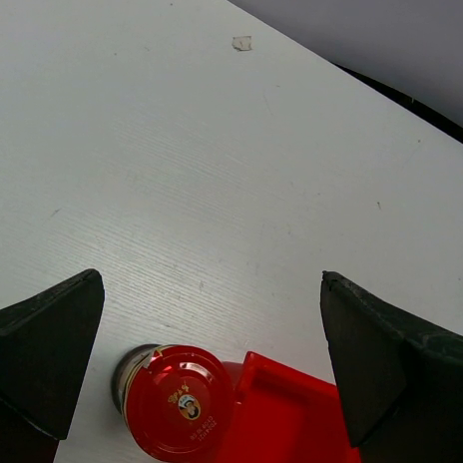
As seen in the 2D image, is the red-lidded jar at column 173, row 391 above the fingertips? No.
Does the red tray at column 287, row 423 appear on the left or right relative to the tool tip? Right, as far as I can tell.
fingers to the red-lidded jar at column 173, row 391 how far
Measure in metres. About 0.112 metres.
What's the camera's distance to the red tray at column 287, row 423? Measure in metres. Looks like 0.386 metres.
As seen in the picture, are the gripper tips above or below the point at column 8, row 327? The gripper tips appear above the point at column 8, row 327 in the picture.
